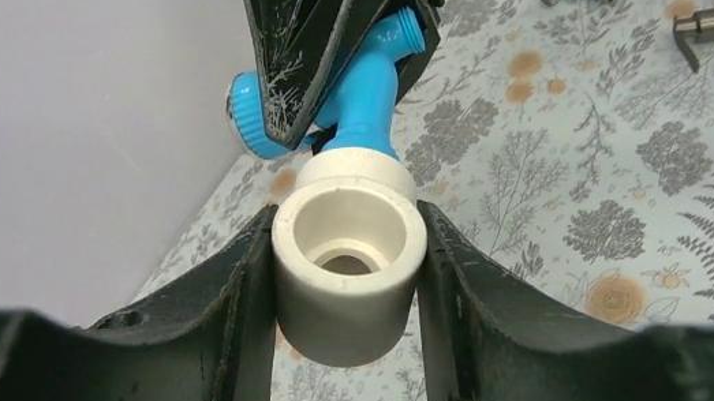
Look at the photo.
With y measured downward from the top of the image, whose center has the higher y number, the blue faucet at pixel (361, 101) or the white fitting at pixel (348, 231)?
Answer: the white fitting
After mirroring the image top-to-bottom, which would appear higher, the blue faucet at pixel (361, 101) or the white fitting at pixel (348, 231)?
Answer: the white fitting
